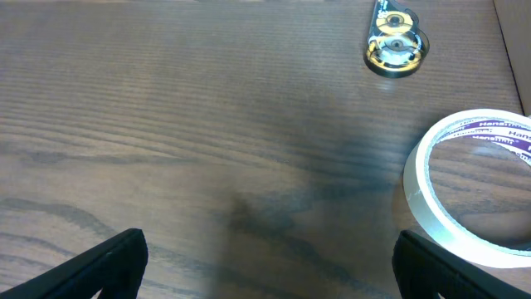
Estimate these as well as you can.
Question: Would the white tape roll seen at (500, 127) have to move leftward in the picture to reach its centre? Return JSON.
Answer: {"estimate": "yes"}

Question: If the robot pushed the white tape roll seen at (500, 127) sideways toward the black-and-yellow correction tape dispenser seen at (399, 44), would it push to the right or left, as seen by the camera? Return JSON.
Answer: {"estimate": "left"}

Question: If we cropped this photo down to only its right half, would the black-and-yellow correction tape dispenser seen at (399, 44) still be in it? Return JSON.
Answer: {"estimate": "yes"}

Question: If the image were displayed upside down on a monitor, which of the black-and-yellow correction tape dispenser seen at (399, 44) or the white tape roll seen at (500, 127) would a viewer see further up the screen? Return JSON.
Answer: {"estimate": "the white tape roll"}

